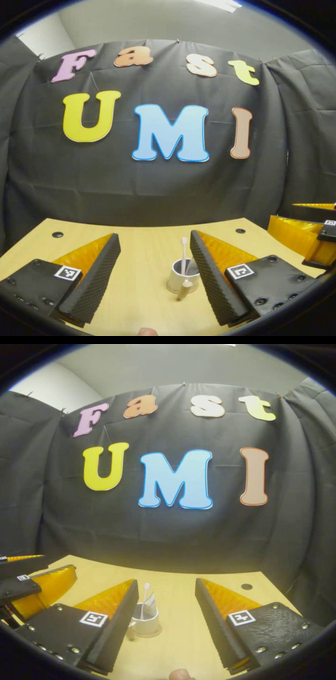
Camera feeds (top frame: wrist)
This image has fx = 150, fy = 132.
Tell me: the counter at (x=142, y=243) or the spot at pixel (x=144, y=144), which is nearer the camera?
The counter at (x=142, y=243) is closest.
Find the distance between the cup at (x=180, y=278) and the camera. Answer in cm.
About 24.4 cm.
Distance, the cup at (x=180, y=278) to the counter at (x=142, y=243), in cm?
They're about 32.9 cm apart.
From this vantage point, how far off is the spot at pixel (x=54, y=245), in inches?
That's 15.0 in.
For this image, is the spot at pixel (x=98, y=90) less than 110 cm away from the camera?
yes
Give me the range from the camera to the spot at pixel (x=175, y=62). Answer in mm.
Somewhere near 685 mm.
